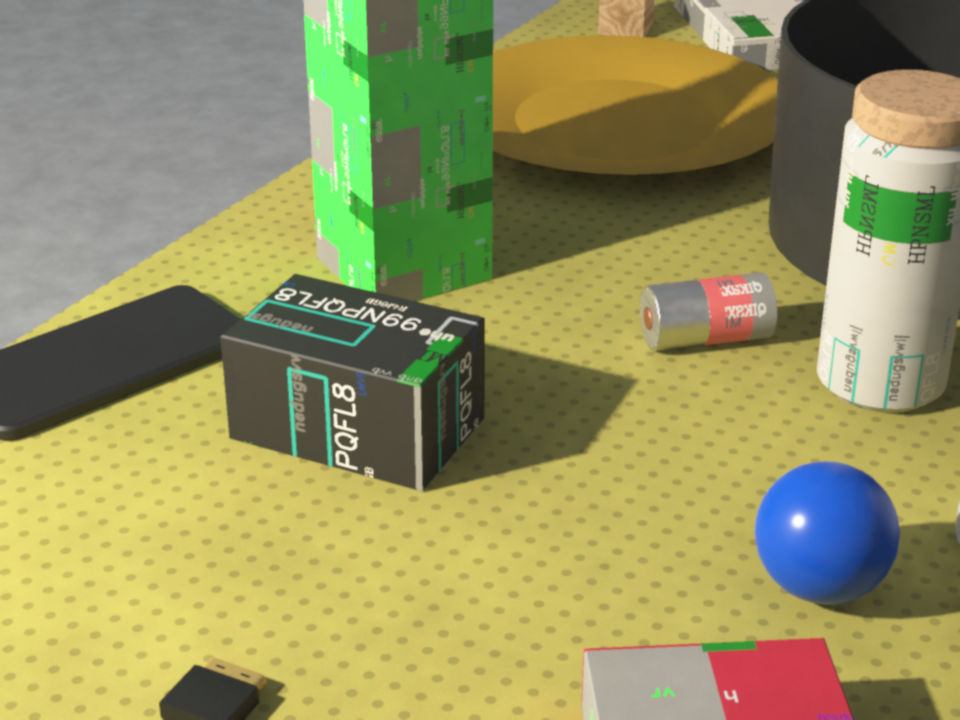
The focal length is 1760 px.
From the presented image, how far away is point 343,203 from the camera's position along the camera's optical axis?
2.973 ft

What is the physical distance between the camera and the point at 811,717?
0.607m

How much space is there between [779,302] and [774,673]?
32.8 centimetres

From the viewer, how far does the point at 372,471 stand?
30.62 inches

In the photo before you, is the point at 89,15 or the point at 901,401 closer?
the point at 901,401

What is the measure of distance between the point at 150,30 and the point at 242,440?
8.822 ft

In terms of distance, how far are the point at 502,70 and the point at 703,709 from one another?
63.4 centimetres

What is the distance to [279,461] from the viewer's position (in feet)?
2.598

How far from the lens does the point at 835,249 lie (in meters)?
0.805

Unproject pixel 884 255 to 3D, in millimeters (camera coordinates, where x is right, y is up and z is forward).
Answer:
(180, 46, 780)

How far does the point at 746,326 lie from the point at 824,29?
0.740ft

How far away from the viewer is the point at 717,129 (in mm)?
1097

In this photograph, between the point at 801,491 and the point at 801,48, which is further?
the point at 801,48

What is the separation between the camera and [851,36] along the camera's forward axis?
1013 mm

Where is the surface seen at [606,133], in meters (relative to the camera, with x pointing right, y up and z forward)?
(0.079, 0.141, 1.093)

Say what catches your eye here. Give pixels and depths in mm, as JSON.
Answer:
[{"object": "jar", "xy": [895, 245], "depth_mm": 776}, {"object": "box", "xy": [355, 379], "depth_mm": 756}]

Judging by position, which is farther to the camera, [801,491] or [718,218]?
[718,218]

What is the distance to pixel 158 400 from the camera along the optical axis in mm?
835
